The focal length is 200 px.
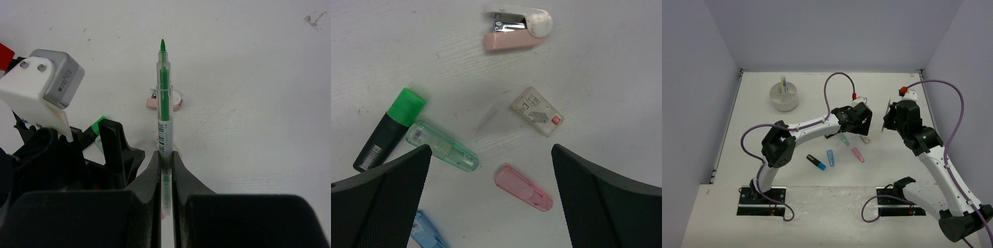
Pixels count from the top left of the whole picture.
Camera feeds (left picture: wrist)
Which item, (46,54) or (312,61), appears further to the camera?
(312,61)

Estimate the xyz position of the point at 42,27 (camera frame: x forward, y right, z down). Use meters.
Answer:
(0.473, -0.300, -0.235)

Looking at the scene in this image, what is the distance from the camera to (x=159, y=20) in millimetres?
414

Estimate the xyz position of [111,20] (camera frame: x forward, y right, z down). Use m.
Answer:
(0.437, -0.125, -0.231)

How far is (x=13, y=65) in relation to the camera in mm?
164

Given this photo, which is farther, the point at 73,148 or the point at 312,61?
the point at 312,61

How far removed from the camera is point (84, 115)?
0.42 metres

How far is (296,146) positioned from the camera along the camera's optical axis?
0.34 metres

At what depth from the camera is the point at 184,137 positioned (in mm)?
376

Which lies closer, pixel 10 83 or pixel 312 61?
pixel 10 83

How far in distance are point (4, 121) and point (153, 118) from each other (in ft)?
1.17

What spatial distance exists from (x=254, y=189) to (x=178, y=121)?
0.583 feet

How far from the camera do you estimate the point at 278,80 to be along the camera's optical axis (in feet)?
1.16

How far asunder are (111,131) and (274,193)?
0.29 metres

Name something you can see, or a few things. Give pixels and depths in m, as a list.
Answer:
- thin green pen (164,98): 0.118 m

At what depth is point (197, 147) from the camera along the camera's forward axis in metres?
0.37

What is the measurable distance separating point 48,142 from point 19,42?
44.8 cm

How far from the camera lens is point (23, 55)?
18.71 inches
